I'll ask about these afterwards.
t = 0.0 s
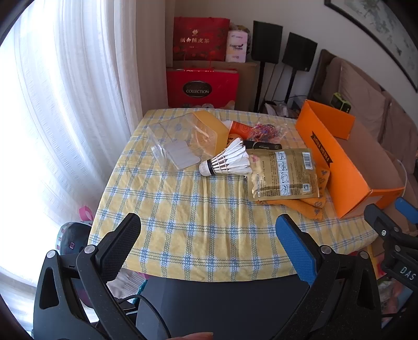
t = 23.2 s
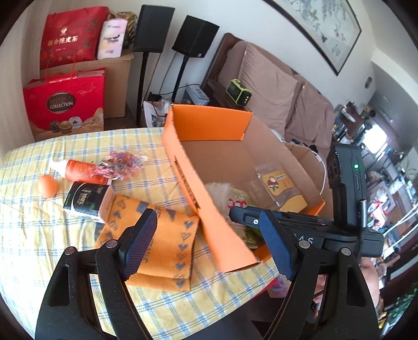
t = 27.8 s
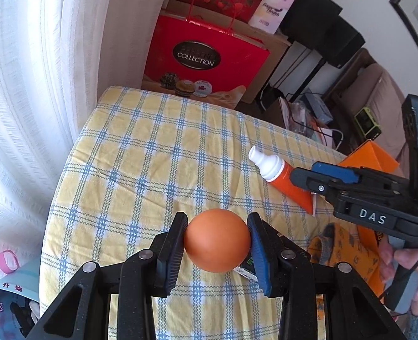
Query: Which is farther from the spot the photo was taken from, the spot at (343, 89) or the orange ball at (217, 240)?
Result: The spot at (343, 89)
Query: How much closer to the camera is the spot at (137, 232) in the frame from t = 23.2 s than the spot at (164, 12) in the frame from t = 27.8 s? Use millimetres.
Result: 248 millimeters
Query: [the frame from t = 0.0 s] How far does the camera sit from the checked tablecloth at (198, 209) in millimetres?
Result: 239 millimeters
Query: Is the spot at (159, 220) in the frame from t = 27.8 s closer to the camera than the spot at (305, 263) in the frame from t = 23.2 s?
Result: No
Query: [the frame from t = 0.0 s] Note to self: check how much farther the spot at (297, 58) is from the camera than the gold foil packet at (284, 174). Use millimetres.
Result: 413 millimeters
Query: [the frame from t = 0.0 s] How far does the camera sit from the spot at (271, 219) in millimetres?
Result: 231 millimeters
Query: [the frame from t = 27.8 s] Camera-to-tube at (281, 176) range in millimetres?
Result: 217 millimeters
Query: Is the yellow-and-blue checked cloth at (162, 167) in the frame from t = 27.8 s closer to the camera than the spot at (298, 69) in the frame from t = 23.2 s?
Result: Yes
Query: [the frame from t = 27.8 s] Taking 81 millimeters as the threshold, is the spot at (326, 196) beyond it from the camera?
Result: Yes
